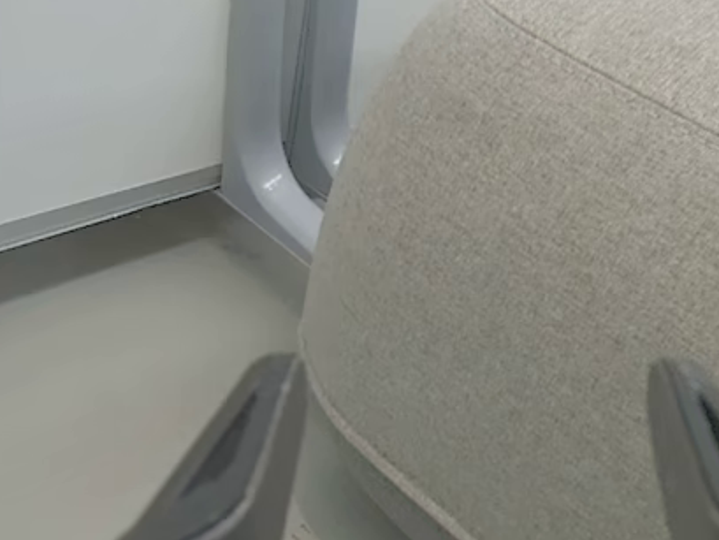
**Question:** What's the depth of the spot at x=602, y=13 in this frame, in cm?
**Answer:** 35.6cm

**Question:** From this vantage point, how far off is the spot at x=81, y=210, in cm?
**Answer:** 66.4cm

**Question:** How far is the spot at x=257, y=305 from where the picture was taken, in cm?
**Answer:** 72.2cm

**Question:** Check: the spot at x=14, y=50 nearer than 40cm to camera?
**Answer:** no

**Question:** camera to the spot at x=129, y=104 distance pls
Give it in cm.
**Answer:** 63.9cm

